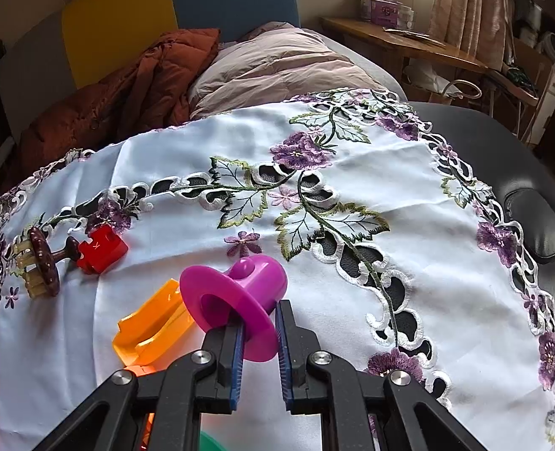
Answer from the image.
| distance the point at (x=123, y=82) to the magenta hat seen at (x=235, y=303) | 60.9 cm |
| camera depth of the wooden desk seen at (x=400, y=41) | 57.5 cm |
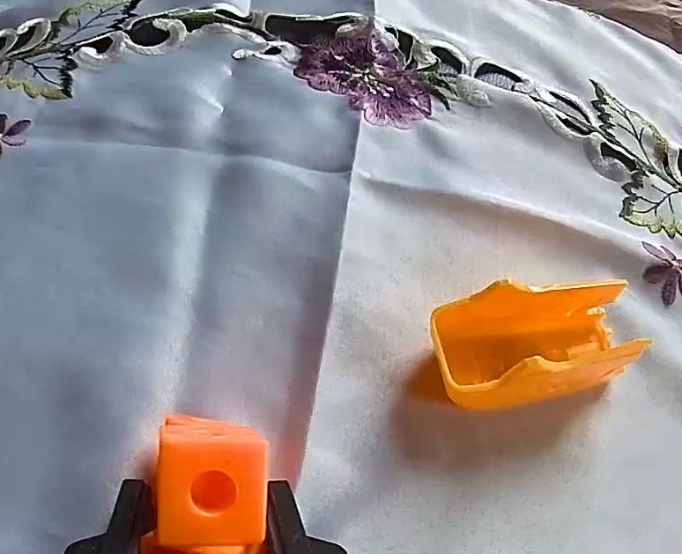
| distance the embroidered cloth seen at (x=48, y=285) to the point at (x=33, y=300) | 0.7 cm |
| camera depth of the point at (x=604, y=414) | 15.2 cm |
